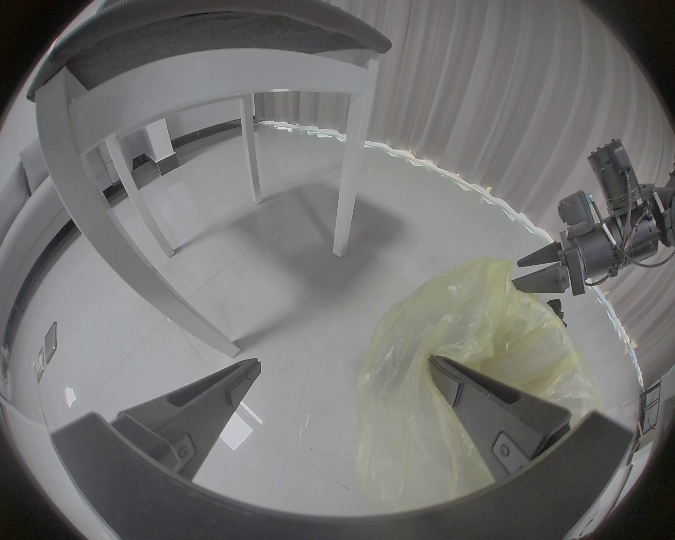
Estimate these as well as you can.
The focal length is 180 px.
How far is the point at column 284, row 140 from the point at column 211, row 207?
A: 1.991 m
B: 0.445 m
C: 0.942 m
C: 0.942 m
please estimate depth for the point at column 452, row 142
A: 2.642 m
B: 1.512 m
C: 0.866 m
C: 0.866 m
Could you figure out which of the point at column 492, row 232 and the point at column 376, row 111 is farther away?
A: the point at column 492, row 232
B: the point at column 376, row 111
B: the point at column 376, row 111
